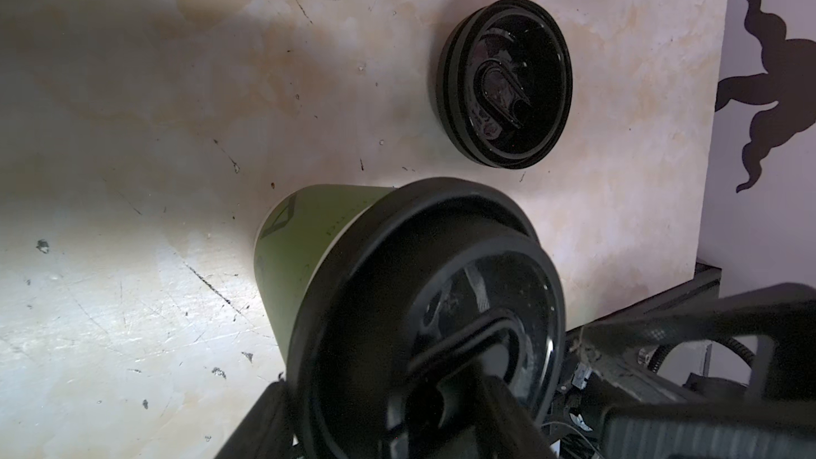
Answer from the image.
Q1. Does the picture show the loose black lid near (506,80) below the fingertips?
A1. no

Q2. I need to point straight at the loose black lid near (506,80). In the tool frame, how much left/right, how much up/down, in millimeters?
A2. 81 to the right and 39 up

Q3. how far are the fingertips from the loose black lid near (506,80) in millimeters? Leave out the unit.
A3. 200

